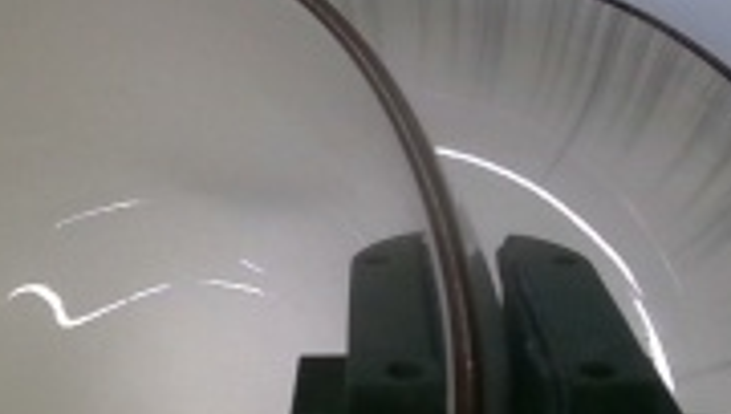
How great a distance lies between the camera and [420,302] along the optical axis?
0.280ft

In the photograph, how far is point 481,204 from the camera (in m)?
0.166

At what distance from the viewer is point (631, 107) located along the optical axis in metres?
0.152

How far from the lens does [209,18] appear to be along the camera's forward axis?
3.70 inches

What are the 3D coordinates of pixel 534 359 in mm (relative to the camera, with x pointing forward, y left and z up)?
(79, -15, -14)

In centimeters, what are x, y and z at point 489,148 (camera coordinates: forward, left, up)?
(16.7, -2.3, 1.1)

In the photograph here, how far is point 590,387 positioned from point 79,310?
90 mm

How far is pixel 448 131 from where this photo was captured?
17.1 centimetres

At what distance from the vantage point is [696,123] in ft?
0.473

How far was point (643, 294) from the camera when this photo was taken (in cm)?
15.1

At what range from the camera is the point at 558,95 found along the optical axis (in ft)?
0.523

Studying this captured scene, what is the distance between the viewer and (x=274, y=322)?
13.5 cm

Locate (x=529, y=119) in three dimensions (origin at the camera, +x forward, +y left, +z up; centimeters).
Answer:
(16.3, -3.0, 1.6)
